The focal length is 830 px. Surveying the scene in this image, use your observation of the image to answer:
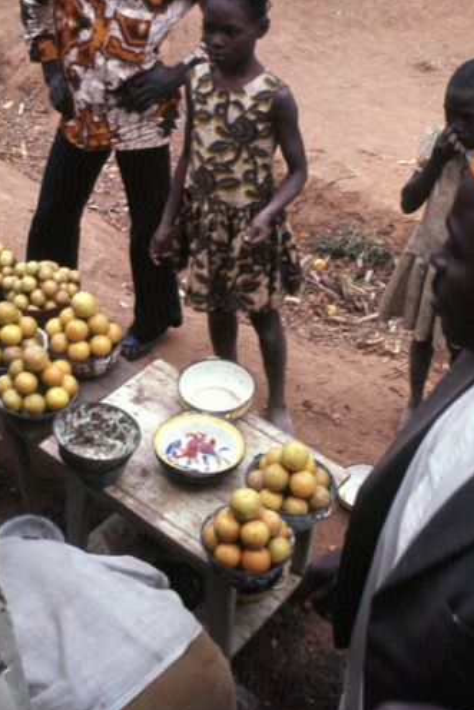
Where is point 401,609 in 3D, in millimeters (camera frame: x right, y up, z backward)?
(316, -488, -1622)

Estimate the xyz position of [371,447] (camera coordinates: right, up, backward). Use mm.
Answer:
(717, -490, -4454)

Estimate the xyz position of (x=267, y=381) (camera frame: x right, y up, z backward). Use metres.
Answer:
(0.17, -0.15, -4.67)

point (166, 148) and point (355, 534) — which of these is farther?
point (166, 148)

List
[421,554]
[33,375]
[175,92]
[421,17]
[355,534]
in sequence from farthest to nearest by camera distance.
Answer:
[421,17] > [175,92] > [33,375] > [355,534] > [421,554]

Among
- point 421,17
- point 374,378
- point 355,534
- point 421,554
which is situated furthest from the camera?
point 421,17

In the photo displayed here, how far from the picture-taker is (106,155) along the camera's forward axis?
4.28m

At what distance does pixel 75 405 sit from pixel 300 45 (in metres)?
6.37

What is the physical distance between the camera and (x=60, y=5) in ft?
12.8

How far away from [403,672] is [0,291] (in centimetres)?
272

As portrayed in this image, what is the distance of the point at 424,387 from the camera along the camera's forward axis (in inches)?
182

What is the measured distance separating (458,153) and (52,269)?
188 centimetres

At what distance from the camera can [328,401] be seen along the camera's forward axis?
4.75 meters

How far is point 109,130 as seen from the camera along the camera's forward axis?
4044mm

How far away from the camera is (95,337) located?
3496mm

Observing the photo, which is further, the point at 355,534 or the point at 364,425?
the point at 364,425

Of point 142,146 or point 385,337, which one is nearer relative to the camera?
point 142,146

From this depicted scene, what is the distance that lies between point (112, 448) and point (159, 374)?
0.61m

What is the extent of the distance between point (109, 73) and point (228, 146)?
0.83m

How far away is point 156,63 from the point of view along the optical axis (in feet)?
13.2

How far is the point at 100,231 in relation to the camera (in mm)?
6276

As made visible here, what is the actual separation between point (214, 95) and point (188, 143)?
1.04ft

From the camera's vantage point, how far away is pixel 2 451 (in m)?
4.20
